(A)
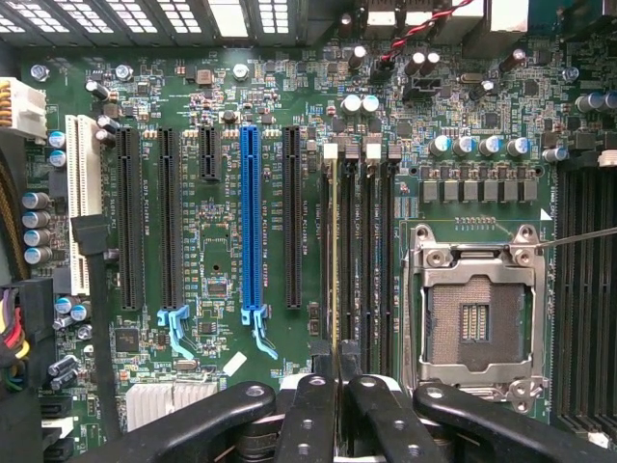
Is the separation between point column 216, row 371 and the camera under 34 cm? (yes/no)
Yes.
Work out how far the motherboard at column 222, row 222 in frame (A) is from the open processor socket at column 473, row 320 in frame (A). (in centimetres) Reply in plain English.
It comes to 14.1 cm.
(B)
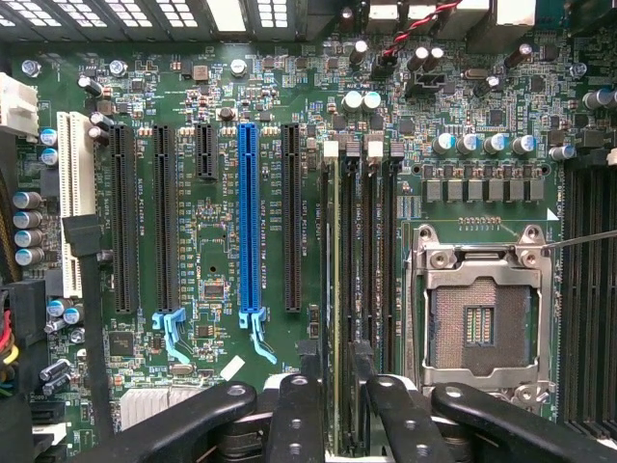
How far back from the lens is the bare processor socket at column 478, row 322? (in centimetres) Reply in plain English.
19.4 cm from the camera.
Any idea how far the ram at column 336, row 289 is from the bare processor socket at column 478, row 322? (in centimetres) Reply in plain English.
Somewhere around 7.5 cm.
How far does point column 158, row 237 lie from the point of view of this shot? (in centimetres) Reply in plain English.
18.6 cm, roughly.
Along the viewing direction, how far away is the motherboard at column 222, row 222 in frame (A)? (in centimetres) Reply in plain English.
Maybe 19.6 cm.
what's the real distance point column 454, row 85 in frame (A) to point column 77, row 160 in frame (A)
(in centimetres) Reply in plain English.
Close to 19.2 cm.
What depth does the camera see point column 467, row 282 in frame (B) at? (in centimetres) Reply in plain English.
It's 18.9 cm away.
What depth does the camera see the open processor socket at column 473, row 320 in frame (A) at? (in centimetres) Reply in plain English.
19.9 cm from the camera.
